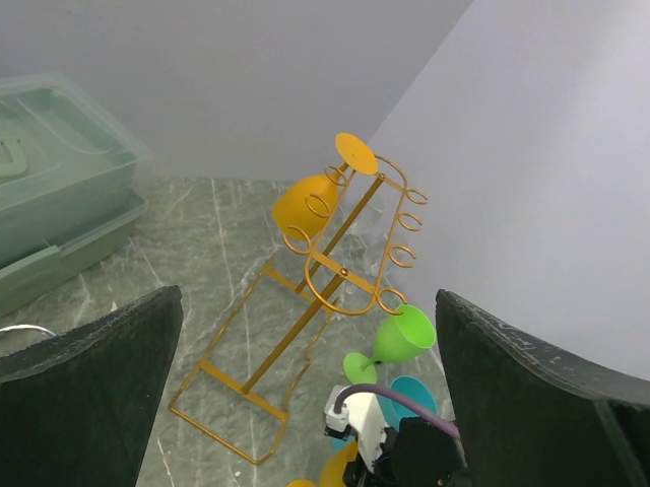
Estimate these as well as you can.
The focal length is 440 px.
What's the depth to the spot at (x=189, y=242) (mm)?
810 mm.
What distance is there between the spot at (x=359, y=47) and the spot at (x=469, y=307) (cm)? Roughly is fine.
85 cm.
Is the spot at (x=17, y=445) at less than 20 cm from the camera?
Yes.
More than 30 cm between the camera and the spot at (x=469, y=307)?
No.
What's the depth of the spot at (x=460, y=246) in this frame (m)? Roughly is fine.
0.96 m.
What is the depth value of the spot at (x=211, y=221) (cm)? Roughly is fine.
87 cm.
